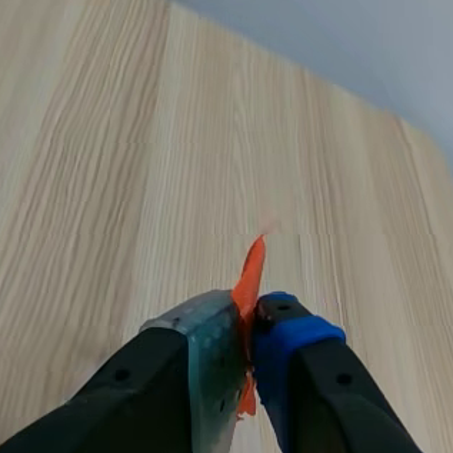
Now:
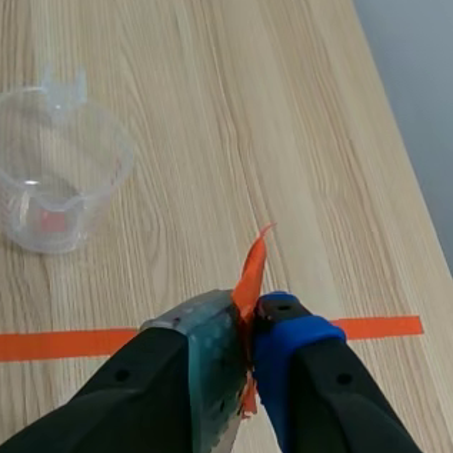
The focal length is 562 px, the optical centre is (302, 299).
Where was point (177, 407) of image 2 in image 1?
on the gripper
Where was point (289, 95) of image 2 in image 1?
[417, 352]
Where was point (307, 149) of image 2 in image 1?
[438, 429]
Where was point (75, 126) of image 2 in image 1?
hidden
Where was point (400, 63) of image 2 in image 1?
out of view
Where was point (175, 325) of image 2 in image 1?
on the gripper
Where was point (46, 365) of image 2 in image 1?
out of view
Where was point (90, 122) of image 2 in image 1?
hidden
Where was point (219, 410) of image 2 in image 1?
on the gripper
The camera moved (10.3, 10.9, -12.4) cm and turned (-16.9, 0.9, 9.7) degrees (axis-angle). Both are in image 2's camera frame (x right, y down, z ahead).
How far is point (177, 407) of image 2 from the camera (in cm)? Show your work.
Match in image 1: it moves with the camera, so can't triangulate
Depth by eye ≈ 9.9 cm
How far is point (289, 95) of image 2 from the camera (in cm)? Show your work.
Match in image 1: (417, 352)
Lens distortion: small
Without the rotation = (417, 352) rotated by (16.9, -0.9, -9.7) degrees = (403, 165)
Disparity in x = 403 − 289 = 114 px
Pixels from centre = 403 − 302 = 101 px
Depth = (focal length × move right − pixels from centre × move ahead) ÷ disparity = (562 × 10.3 − 101 × (-12.4)) ÷ 114 = (5788.6 − (-1252.4)) ÷ 114 = 7041 ÷ 114 = 61.8 cm
